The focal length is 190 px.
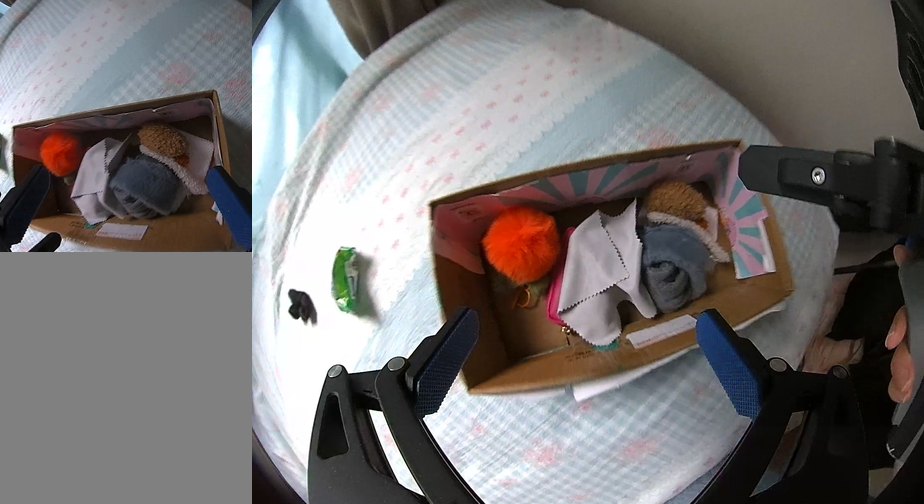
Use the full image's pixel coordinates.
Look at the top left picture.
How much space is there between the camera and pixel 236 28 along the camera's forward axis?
0.862ft

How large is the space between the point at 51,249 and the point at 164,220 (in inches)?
6.71

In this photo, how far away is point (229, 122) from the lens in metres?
0.251

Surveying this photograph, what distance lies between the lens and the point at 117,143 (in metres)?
0.277

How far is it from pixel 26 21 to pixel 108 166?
0.540m

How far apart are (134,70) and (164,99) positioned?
0.149m

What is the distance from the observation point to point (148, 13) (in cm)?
32.9

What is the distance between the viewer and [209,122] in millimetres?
250

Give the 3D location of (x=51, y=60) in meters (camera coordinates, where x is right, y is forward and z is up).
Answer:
(-0.177, 0.403, 0.151)

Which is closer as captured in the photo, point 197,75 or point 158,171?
point 158,171

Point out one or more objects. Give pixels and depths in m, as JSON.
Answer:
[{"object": "blue fuzzy roll", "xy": [145, 190], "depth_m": 0.213}, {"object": "grey cloth", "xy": [92, 175], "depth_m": 0.262}, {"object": "cardboard box", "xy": [157, 237], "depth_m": 0.194}, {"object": "orange pompom", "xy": [60, 153], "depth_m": 0.277}]

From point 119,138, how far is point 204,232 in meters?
0.187

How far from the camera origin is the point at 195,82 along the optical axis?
0.915 feet

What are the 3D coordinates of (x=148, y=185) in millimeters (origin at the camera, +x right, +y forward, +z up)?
(27, 214, -70)

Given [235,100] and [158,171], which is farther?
[235,100]

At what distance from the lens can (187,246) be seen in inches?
6.29

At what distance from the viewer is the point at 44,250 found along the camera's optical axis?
0.358 feet

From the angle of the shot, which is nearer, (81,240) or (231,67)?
(81,240)
